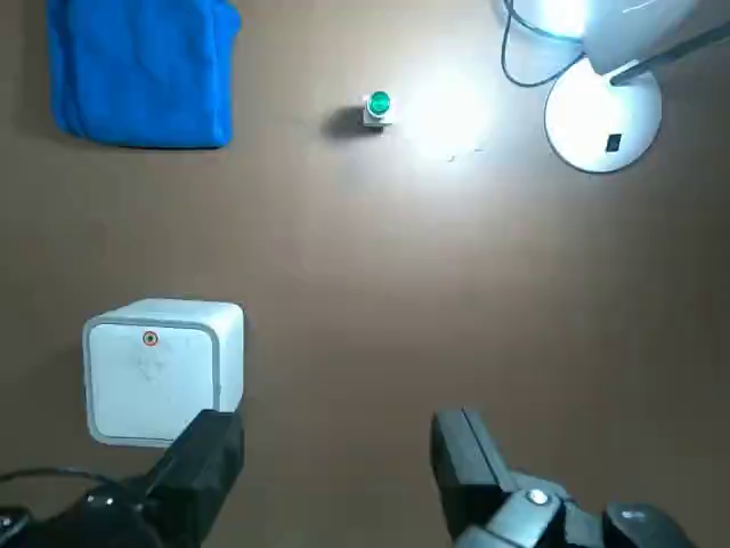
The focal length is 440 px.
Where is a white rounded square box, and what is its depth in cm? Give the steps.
Pixel: (163, 359)
Opposite edges: (163, 299), (163, 445)
Span in pixels = 445 − 299 = 146 px
True span ≈ 17.2 cm
Distance = focal length × true span ÷ span in pixels = 440 × 17.2 ÷ 146 = 51.8 cm
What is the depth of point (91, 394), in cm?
48.4
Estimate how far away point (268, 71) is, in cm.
53.2
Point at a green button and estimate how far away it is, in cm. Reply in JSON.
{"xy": [379, 105], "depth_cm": 46.5}
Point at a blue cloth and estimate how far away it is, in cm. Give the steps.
Pixel: (140, 67)
Opposite edges: (51, 74), (229, 74)
Span in pixels = 229 − 51 = 178 px
True span ≈ 21.1 cm
Distance = focal length × true span ÷ span in pixels = 440 × 21.1 ÷ 178 = 52.2 cm
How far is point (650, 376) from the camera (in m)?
0.60
